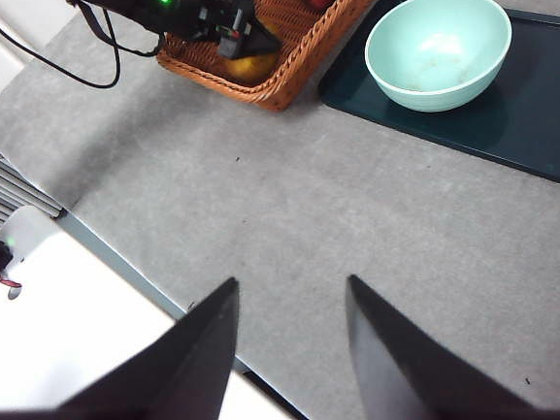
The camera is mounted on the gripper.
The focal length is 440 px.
What width must the gripper clear to close on the mint-green bowl? Use a full sentence.
The mint-green bowl has a width of 11.7 cm.

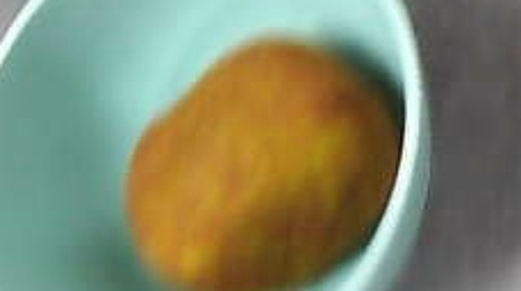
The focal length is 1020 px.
What width must the gripper clear to close on the brown fruit? Use a full sentence.
The brown fruit has a width of 6.8 cm.

